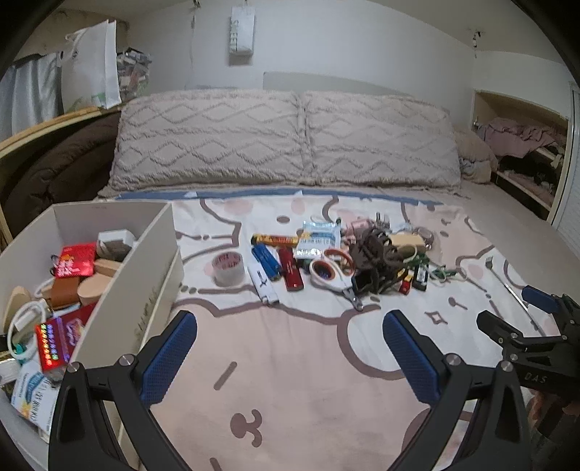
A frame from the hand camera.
Say someone nudges the white box at (131, 311) straight away from the middle of the picture. Would it slide left or right? Answer: left
If the tape roll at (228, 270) tows the scissors behind it, which way is the pair heading in the image, left or right? Answer: left
Sliding the tape roll away from the scissors? Push it left or right, as the camera sees it? Answer: left
